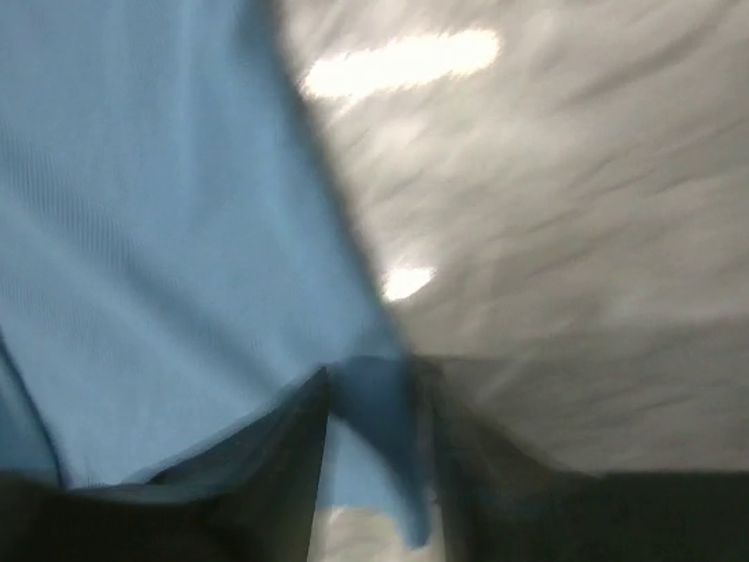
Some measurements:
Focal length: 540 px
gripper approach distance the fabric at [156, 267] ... 1.7 inches.
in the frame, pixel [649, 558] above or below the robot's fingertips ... Below.
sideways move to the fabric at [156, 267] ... Left by 2.9 inches.
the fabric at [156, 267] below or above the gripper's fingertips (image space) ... Above.
